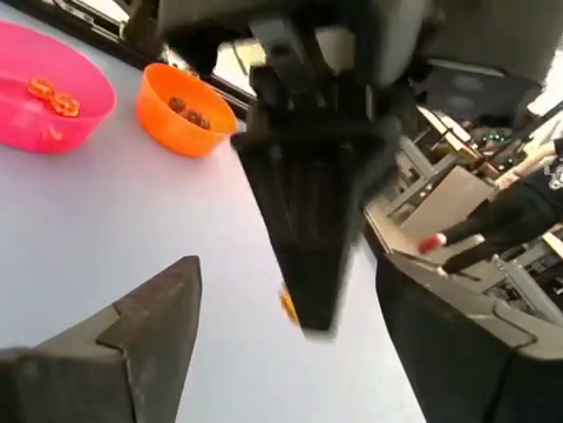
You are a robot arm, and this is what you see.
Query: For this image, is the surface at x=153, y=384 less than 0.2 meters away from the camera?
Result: Yep.
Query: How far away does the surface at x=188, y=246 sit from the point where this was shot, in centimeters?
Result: The depth is 32.8 centimeters.
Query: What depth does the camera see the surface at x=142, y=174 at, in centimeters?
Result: I'd say 35.0 centimeters.
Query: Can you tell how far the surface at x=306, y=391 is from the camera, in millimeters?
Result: 309 millimeters, roughly.
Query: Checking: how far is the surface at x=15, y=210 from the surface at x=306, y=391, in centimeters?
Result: They're about 25.5 centimeters apart.
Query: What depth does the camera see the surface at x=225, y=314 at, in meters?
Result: I'd say 0.304 meters.
